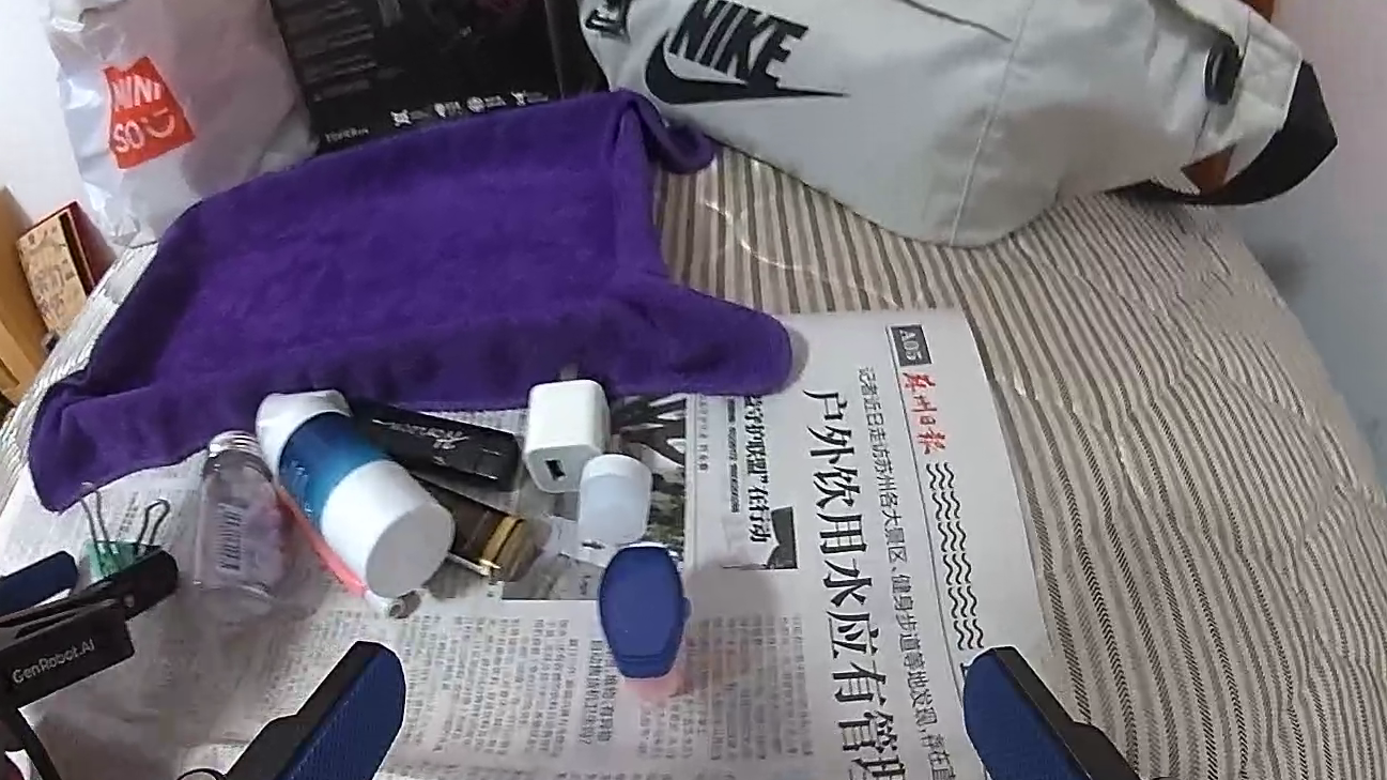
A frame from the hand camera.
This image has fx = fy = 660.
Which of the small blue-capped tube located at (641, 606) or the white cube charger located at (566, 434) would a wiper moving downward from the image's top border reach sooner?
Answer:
the white cube charger
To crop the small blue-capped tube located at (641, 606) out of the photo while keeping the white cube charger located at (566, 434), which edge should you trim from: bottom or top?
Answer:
bottom
